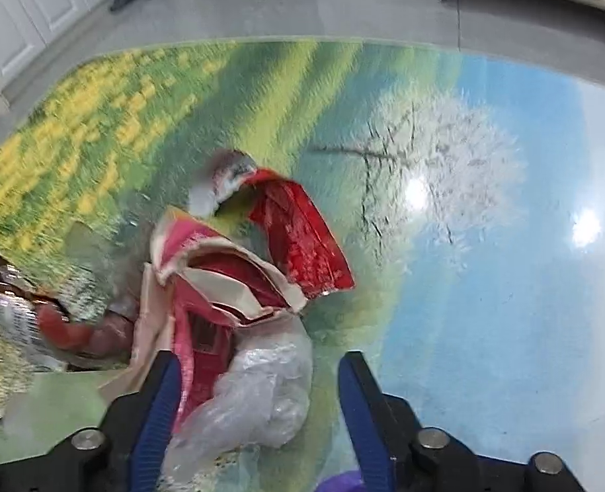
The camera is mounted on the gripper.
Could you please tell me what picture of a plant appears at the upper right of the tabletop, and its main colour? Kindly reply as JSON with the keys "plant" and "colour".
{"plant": "tree", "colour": "white"}
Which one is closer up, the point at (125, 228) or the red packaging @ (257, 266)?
red packaging @ (257, 266)
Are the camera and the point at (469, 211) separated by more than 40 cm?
No
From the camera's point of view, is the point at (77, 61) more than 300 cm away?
No
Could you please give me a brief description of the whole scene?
A gripper with two dark fingers is held over a glossy table covered in a colourful landscape print. Crumpled red and pale packaging and a bunched-up clear plastic bag lie in a pile, with more wrappers at the left. A grey floor and part of a white panelled surface can be seen beyond the table.
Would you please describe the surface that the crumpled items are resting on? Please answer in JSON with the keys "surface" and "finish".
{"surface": "tabletop printed with a colourful nature scene", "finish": "glossy"}
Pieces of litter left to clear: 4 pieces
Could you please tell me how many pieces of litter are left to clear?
There are 4 pieces of litter left to clear.
